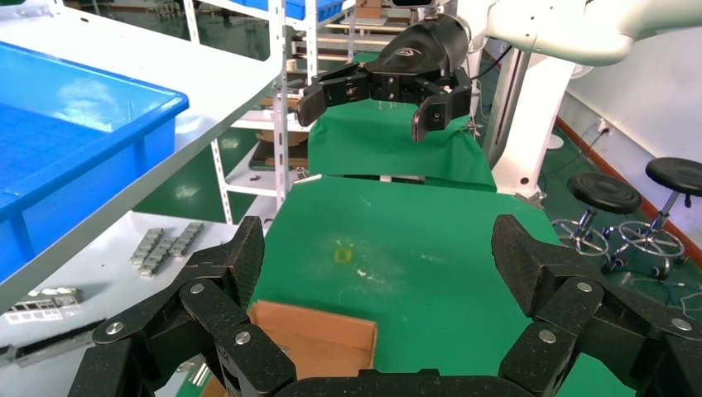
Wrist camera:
Q: Estimate how far from the lens the surface at (424,45) is. Use centimetres. Tell me briefly.
A: 36.3 cm.
Q: Which is the closer of the two, the surface at (45,374) or the surface at (643,166)? Tell me briefly.
A: The surface at (45,374) is closer.
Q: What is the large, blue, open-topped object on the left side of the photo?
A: A plastic bin
Q: In this picture, how far from the camera is the box near (319,338), in centimetres? Tell me briefly.
A: I'd say 52.9 cm.
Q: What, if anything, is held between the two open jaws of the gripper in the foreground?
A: The gripper in the foreground is not holding anything between its jaws.
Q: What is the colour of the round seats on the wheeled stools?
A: The seats of the wheeled stools are black.
